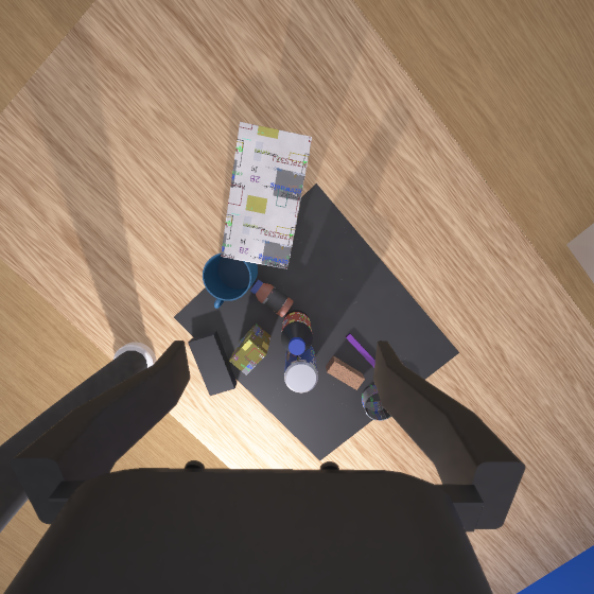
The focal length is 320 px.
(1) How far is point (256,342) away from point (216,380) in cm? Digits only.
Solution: 17
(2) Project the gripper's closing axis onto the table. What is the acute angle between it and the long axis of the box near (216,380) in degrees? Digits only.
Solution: 73
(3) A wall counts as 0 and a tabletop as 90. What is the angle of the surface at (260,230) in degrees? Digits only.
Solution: 90
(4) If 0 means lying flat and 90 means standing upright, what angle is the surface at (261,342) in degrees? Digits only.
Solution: 89
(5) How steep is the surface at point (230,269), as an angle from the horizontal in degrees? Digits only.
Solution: 0
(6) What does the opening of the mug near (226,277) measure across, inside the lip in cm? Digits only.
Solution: 9
